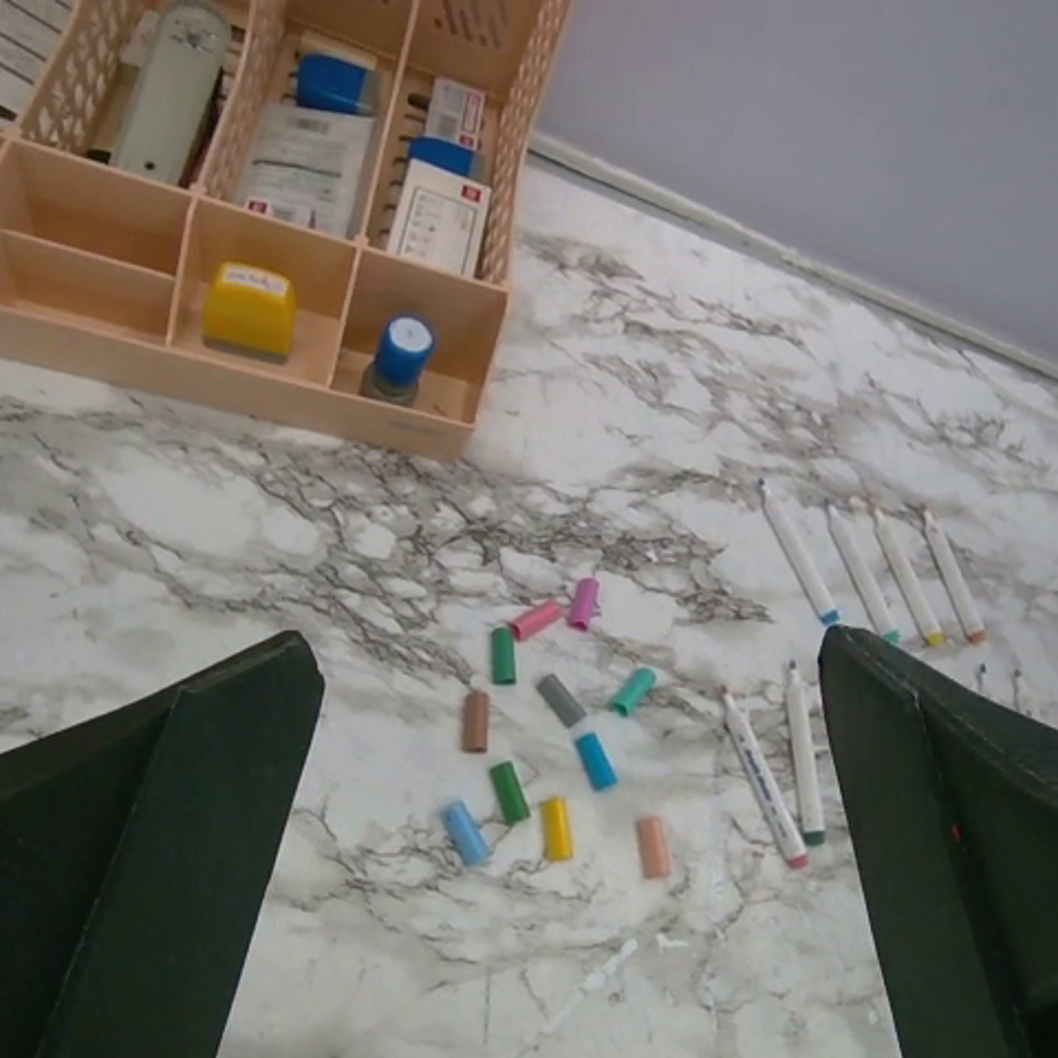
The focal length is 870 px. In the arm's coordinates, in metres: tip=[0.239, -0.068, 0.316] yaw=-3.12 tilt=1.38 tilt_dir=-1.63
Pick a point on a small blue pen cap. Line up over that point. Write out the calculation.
Small blue pen cap: at (472, 847)
Spot straight below the gripper: (343, 870)
Error right in the image ≈ 0.059 m
Error up in the image ≈ 0.012 m
Image right, in the arm's axes = (cos(yaw), sin(yaw)) = (cos(-3.12), sin(-3.12)) = (-1.000, -0.022)
Image up, in the arm's axes = (-sin(yaw), cos(yaw)) = (0.022, -1.000)
Move = error right × image right + error up × image up = 0.059 × (-1.000, -0.022) + 0.012 × (0.022, -1.000) = (-0.059, -0.013) m
New position = tip + move = (0.239, -0.068) + (-0.059, -0.013) = (0.180, -0.081) m
Length of the move = √((-0.059)² + (-0.013)²) = 0.060 m
Lined up before the move (within 0.02 m)? 0.060 ≥ 0.02, so no
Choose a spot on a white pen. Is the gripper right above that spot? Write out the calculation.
White pen: at (761, 776)
Spot straight below the gripper: (343, 870)
Error right in the image ≈ 0.229 m
Error up in the image ≈ 0.060 m
Image right, in the arm's axes = (cos(yaw), sin(yaw)) = (cos(-3.12), sin(-3.12)) = (-1.000, -0.022)
Image up, in the arm's axes = (-sin(yaw), cos(yaw)) = (0.022, -1.000)
Move = error right × image right + error up × image up = 0.229 × (-1.000, -0.022) + 0.060 × (0.022, -1.000) = (-0.228, -0.065) m
New position = tip + move = (0.239, -0.068) + (-0.228, -0.065) = (0.011, -0.133) m
Length of the move = √((-0.228)² + (-0.065)²) = 0.237 m
Lined up (within 0.02 m)? 0.237 ≥ 0.02, so no
